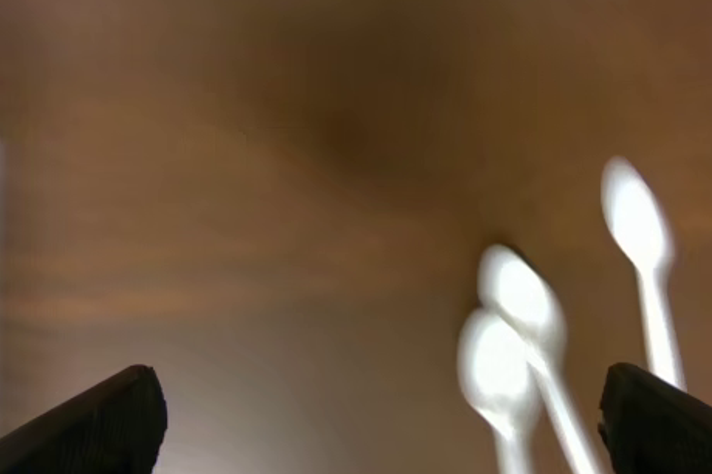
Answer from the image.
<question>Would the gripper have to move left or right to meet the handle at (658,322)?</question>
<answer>right</answer>
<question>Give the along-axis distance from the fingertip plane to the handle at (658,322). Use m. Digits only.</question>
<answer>0.187</answer>
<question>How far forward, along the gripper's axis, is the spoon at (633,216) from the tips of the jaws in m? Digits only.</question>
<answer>0.220</answer>
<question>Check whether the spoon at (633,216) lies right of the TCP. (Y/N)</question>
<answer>Y.</answer>
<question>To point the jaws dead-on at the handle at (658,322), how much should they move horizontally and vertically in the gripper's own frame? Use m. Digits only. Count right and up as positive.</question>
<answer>[0.177, -0.115]</answer>
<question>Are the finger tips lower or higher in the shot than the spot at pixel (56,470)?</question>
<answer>Higher.</answer>
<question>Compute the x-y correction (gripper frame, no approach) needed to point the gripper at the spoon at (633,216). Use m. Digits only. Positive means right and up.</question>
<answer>[0.164, -0.057]</answer>
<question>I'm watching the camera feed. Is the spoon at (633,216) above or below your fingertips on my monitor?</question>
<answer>Above.</answer>
